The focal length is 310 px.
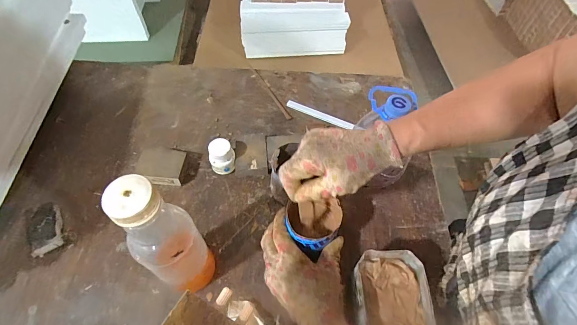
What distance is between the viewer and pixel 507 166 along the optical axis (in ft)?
0.885

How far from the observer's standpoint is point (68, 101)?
569mm

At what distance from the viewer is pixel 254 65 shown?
1.644 meters

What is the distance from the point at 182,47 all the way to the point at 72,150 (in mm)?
1397

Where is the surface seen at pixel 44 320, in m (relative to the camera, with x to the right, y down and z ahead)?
(-0.295, 0.191, 0.378)

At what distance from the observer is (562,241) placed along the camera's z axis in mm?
175

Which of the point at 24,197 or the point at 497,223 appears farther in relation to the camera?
the point at 24,197

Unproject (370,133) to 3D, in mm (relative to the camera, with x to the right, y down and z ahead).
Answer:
(86, -30, 326)

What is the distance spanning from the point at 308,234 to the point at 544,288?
0.249 m

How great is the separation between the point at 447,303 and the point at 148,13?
85.35 inches

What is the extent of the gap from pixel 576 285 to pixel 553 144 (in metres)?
0.107

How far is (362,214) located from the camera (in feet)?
1.519

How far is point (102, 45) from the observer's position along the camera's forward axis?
154.2 centimetres

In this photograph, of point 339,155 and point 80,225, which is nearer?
point 339,155

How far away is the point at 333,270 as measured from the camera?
0.365 m

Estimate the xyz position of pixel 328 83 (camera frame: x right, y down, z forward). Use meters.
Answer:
(0.079, -0.154, 0.613)

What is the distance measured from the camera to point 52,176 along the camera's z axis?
488 mm

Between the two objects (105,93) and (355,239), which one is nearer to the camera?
(355,239)

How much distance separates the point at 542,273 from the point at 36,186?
1.983 ft

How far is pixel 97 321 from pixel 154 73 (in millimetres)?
440

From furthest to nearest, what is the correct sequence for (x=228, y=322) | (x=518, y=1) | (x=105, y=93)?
(x=518, y=1)
(x=105, y=93)
(x=228, y=322)

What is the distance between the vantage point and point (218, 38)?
1653 mm

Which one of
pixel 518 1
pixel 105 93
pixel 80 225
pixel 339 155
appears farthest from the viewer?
pixel 518 1
